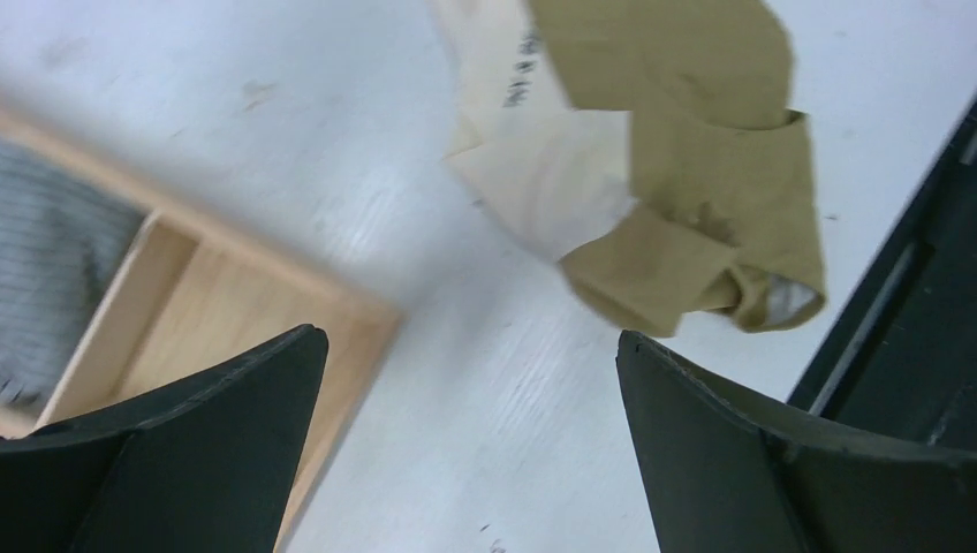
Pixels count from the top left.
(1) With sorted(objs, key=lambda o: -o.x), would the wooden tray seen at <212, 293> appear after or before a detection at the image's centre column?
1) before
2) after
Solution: 2
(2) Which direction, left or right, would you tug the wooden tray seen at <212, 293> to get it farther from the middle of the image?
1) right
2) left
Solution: 2
